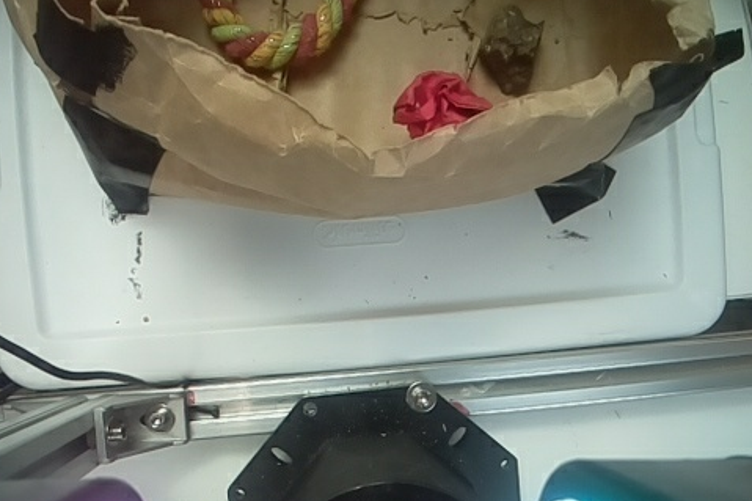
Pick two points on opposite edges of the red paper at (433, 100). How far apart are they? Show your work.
True size ≈ 3.8 cm
Endpoints: (394, 115), (469, 88)
Size in the image = √((469 - 394)² + (115 - 88)²) = 80 px
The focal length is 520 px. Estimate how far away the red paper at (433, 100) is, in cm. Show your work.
Depth = focal length × true size / size in the image = 520 × 3.8 / 80 = 24.7 cm
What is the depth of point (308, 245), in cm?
29.6
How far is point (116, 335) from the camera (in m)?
0.304
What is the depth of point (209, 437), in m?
0.303
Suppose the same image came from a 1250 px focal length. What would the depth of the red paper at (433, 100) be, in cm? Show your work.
Depth = focal length × true size / size in the image = 1250 × 3.8 / 80 = 59.4 cm
